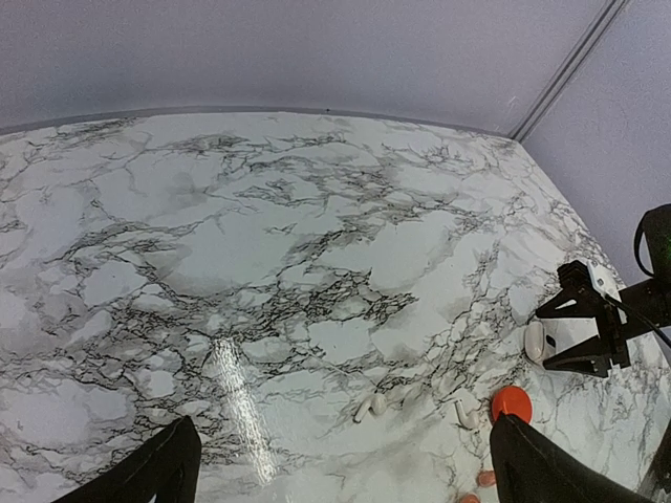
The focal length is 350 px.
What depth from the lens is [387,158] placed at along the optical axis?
19.53 inches

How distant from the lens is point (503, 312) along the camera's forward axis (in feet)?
1.30

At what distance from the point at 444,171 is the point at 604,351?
357 mm

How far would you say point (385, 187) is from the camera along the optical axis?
453 mm

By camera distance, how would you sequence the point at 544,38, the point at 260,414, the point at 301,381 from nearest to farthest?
the point at 260,414 < the point at 301,381 < the point at 544,38

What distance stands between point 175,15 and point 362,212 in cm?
33.9

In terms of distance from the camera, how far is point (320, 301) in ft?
1.05

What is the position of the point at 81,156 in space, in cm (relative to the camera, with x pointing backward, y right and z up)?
(-31.3, -29.4, 11.5)

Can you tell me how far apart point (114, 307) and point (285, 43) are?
0.40 m

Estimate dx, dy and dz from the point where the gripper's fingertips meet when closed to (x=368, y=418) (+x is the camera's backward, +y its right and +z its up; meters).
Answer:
(-0.176, 0.021, -0.077)

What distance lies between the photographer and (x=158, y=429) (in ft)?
0.68

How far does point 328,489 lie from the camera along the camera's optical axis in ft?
0.74

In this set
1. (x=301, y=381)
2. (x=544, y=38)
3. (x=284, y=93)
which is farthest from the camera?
(x=544, y=38)

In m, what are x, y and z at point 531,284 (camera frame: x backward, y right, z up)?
(-0.448, 0.265, -0.036)

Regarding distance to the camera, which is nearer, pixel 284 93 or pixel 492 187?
pixel 284 93

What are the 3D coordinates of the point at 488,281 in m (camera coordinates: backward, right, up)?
(-0.417, 0.182, -0.028)

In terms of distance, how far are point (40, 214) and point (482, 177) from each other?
0.64 metres

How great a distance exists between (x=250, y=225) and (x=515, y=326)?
0.33 m

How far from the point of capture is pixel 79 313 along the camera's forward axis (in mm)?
229

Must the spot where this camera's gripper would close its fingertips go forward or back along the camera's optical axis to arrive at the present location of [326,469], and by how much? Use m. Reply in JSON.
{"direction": "forward", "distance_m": 0.140}

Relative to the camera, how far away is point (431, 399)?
0.975 ft

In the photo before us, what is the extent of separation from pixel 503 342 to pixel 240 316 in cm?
28.5

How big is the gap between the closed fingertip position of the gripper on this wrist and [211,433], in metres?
0.17

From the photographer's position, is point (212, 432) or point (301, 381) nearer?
point (212, 432)

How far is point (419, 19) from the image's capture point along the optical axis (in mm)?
457

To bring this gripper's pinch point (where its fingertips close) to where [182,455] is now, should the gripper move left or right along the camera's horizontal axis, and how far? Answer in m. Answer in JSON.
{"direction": "left", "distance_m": 0.046}

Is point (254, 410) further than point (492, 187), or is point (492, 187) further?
point (492, 187)
